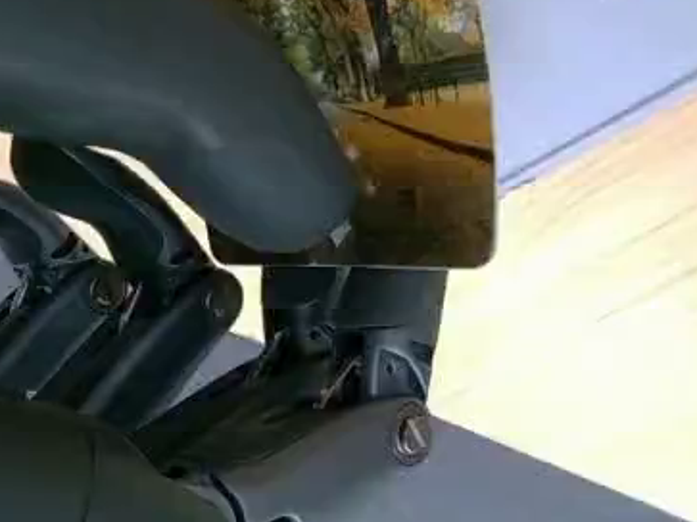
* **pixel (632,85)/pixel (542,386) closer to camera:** pixel (632,85)
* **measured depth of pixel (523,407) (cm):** 28.7
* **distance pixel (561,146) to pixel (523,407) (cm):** 15.5
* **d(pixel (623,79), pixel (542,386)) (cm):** 15.9
